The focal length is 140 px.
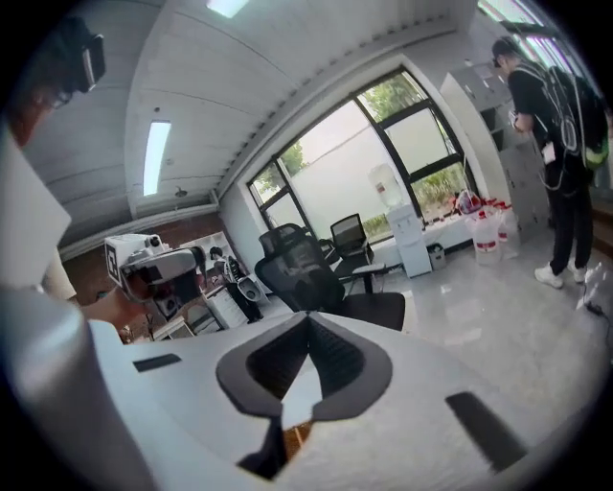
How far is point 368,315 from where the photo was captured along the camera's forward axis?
773mm

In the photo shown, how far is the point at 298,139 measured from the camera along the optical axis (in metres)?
2.227

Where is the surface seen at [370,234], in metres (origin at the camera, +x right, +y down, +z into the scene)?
(1.017, -0.121, 2.244)

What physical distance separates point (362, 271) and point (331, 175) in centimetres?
180.7

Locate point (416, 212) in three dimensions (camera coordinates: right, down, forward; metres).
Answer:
(1.518, -0.413, 1.730)

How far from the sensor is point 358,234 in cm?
186.1

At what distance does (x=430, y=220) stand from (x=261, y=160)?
297.4 centimetres

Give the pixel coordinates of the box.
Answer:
(295,436)

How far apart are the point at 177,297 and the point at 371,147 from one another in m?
2.475

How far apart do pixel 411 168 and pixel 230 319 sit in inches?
149.97

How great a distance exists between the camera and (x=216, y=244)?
2939 millimetres

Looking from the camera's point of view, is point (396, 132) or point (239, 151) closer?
point (396, 132)

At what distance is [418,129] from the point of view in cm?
142.1

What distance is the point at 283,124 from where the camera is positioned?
6.316 ft

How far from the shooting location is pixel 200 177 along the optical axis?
2.349 meters

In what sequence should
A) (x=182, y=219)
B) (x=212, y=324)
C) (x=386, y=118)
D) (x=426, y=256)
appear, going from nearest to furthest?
(x=426, y=256) → (x=386, y=118) → (x=212, y=324) → (x=182, y=219)

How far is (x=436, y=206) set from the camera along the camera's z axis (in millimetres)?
1622

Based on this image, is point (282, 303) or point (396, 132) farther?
point (282, 303)
